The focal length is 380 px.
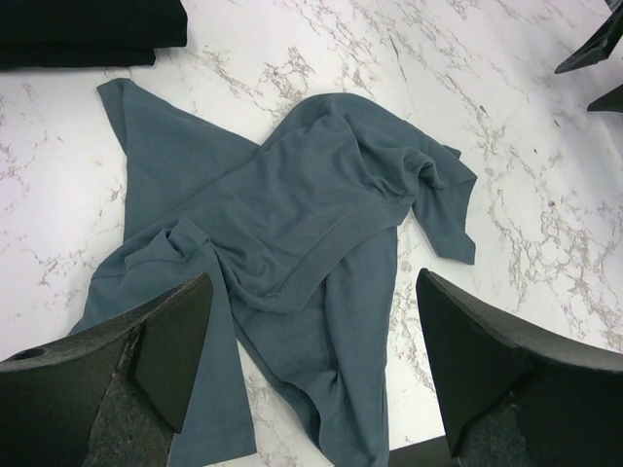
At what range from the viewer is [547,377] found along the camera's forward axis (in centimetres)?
6.4

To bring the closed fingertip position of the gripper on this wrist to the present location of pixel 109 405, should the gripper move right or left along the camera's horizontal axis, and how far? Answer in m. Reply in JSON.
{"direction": "left", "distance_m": 0.041}

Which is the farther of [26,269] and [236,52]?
[236,52]

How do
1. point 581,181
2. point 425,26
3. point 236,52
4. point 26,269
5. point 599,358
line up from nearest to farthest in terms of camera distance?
point 599,358 → point 26,269 → point 236,52 → point 581,181 → point 425,26

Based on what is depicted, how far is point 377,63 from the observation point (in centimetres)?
52.7

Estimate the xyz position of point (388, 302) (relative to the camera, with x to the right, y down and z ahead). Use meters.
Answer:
(0.074, 0.069, 0.391)

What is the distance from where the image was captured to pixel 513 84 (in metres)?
0.582

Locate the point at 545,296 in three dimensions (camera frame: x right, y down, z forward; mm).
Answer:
(271, 73, 448)

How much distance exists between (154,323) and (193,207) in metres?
0.288

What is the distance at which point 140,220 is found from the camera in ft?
1.197

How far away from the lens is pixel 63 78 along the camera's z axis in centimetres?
40.5

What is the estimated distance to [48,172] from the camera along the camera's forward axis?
36.4 centimetres

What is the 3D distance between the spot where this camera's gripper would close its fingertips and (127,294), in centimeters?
21.5

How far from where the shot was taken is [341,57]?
0.514 m

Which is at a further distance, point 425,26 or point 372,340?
point 425,26

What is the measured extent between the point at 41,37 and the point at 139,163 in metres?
0.148

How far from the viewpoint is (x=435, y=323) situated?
4.92 inches

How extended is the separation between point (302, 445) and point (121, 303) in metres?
0.195

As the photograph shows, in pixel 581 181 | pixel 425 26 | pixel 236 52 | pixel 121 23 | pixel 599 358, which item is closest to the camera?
pixel 599 358

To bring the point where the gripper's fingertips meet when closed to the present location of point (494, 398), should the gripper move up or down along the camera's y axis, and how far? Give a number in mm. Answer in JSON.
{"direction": "down", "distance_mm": 18}

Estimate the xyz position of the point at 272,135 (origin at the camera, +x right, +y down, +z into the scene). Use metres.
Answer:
(-0.050, -0.111, 0.425)

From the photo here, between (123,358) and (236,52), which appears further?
(236,52)

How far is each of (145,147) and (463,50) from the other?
48.9cm

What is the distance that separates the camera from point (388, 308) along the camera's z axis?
15.34 inches

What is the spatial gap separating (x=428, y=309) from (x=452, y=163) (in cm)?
36.2

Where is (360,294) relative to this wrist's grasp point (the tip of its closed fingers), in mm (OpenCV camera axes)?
(46, 41, 236)

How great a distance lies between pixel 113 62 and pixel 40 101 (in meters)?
0.084
